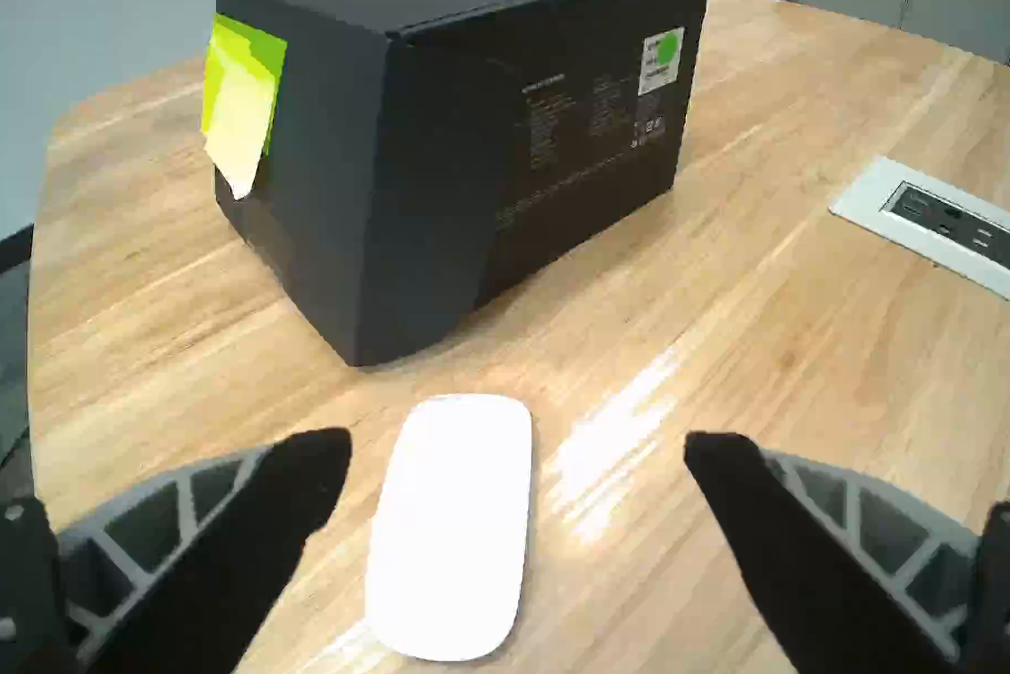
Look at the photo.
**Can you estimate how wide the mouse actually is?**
0.060 m

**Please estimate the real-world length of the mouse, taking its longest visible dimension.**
0.110 m

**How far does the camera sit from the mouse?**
0.196 m

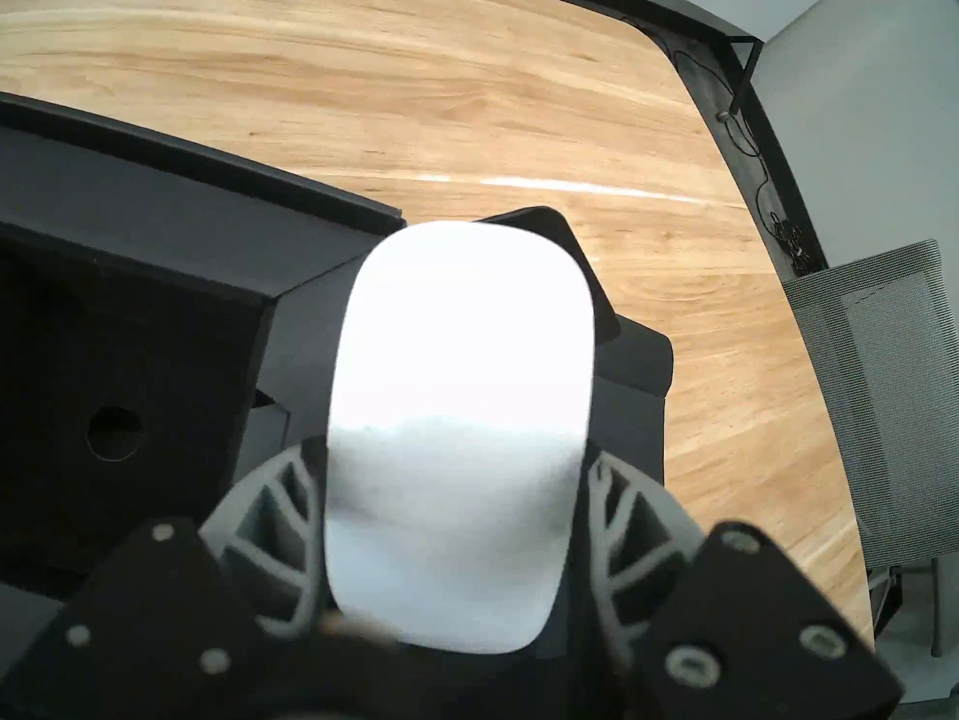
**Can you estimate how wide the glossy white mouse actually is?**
0.056 m

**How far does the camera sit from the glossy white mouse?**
0.099 m

